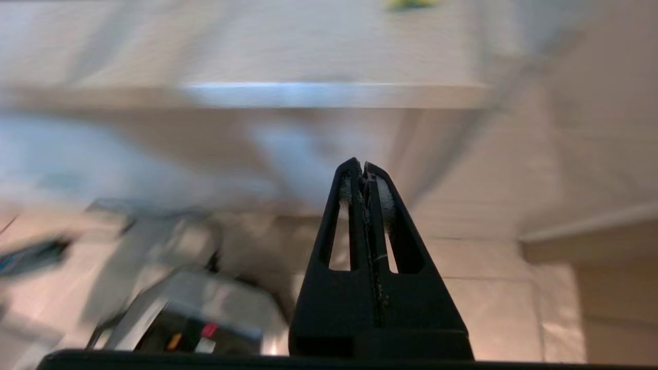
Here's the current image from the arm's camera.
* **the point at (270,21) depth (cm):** 31
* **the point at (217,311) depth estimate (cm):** 85
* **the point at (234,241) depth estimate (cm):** 118
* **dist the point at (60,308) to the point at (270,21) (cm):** 132
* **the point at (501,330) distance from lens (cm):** 106
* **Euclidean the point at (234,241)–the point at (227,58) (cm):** 96
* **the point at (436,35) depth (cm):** 31
